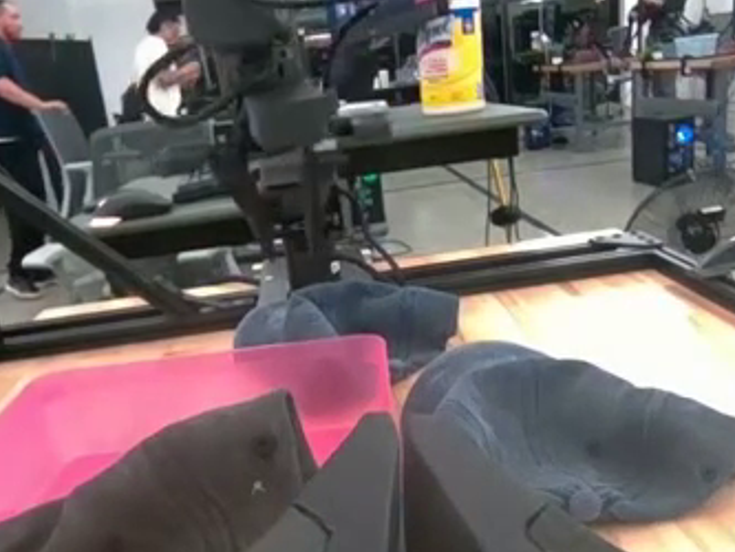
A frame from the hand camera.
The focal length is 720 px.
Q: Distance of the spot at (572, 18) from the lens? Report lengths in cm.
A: 468.7 centimeters
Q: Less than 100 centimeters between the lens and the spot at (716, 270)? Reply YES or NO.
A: YES
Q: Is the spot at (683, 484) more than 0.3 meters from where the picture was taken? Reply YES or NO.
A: YES
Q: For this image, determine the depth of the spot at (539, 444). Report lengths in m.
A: 0.415 meters
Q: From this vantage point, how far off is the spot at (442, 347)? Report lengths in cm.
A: 63.1 centimeters
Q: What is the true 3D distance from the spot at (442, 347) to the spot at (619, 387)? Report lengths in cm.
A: 21.9 centimeters
